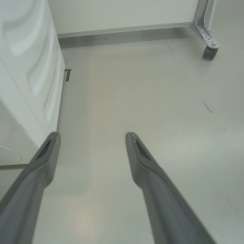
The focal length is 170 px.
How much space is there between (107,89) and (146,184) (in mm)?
538

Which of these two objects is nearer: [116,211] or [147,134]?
[116,211]

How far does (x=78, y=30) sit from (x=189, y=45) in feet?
1.560

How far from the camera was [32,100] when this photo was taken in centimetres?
30.4

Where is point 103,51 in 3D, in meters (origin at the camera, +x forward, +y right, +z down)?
(0.749, -0.084, -0.315)

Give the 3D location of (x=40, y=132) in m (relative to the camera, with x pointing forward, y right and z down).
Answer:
(0.333, -0.172, 0.022)

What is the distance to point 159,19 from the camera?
28.19 inches

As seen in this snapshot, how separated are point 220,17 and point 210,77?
532 mm

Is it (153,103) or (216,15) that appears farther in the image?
(216,15)

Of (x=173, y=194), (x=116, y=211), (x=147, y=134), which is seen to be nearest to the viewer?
(x=173, y=194)

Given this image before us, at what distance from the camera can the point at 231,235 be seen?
0.350 meters

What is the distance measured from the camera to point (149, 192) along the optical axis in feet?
0.245

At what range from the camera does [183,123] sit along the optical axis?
51.0 cm

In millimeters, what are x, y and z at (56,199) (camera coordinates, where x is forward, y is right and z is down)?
(358, -146, 177)

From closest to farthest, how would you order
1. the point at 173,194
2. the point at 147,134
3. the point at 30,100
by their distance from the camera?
the point at 173,194 → the point at 30,100 → the point at 147,134

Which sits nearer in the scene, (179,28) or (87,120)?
(87,120)

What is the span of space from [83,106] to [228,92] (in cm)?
45.9

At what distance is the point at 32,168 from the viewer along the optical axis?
0.227ft

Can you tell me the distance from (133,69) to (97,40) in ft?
0.966

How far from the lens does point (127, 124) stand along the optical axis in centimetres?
50.0

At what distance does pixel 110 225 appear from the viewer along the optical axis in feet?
1.112

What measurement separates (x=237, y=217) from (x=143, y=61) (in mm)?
556

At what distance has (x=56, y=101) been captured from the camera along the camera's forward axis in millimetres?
478
